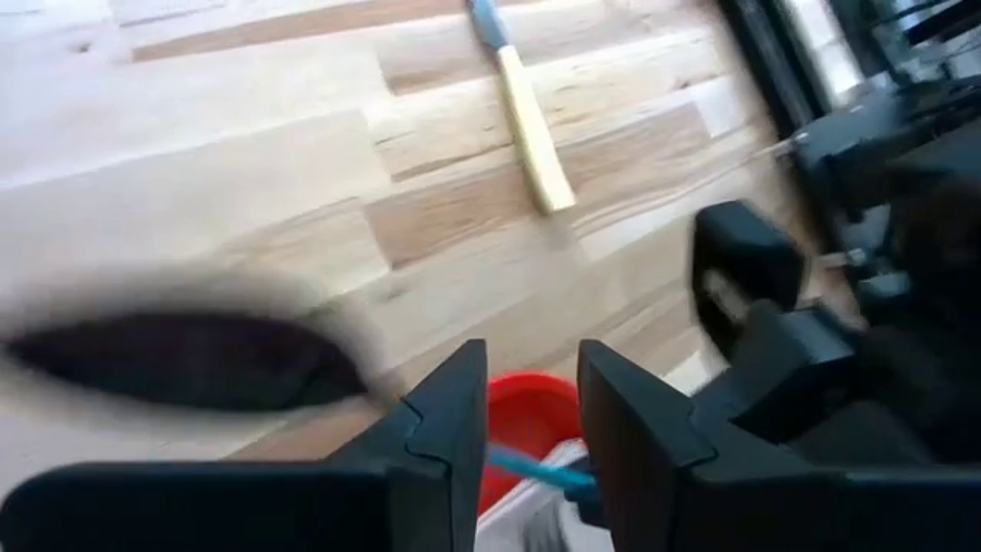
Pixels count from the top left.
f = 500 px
**Question:** What's the along-axis gap between the gripper tips and the yellow handle in inches? A rough figure will do.
**Answer:** about 8 in

**Question:** Within 2 in, is the end effector aimed at the yellow handle?
**Answer:** yep

